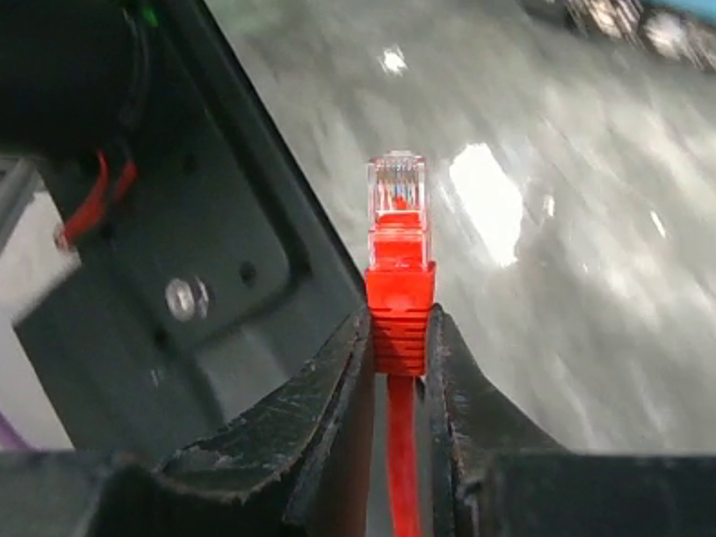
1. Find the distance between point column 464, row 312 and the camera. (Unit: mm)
Depth: 204 millimetres.
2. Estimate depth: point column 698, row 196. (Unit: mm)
Depth: 175 millimetres.
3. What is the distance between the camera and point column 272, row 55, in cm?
Approximately 22.5 centimetres.
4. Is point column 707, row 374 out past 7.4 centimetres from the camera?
Yes
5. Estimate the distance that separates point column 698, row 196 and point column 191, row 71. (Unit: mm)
156 millimetres
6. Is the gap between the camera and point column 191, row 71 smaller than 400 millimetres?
Yes
